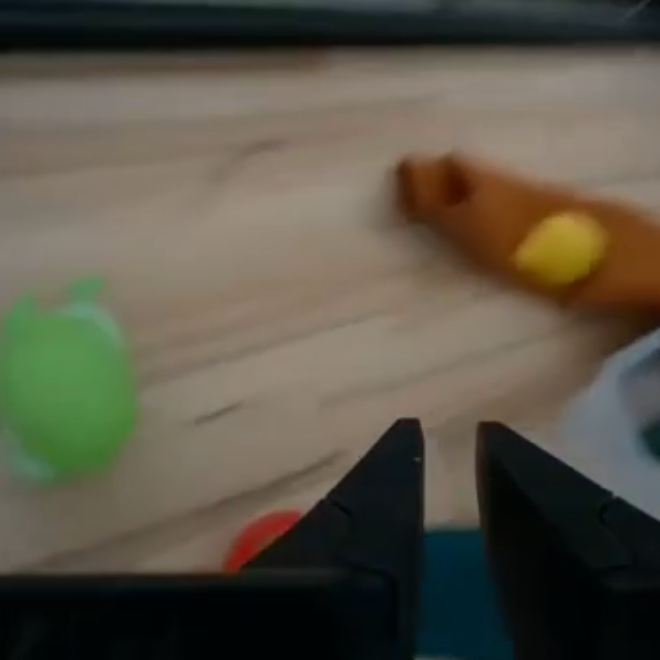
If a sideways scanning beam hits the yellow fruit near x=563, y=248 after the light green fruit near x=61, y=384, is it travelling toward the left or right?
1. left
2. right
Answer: 2
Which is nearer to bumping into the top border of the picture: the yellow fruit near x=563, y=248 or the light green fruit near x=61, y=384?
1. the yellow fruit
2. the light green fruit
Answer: 1
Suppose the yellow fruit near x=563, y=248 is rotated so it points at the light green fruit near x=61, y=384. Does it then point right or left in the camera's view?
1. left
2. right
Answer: 1
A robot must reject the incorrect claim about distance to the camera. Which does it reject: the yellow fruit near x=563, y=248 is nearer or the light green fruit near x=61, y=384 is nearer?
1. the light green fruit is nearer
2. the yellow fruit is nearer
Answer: 2
